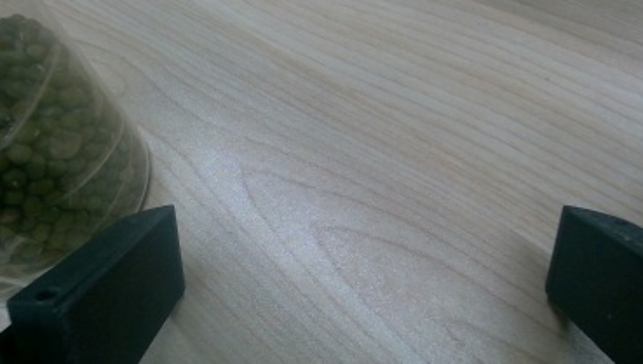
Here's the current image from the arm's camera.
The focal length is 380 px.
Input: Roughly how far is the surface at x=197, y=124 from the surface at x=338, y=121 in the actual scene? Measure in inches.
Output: 2
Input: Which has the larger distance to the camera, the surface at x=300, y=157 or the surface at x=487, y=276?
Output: surface at x=300, y=157
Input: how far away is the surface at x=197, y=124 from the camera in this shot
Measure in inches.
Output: 6
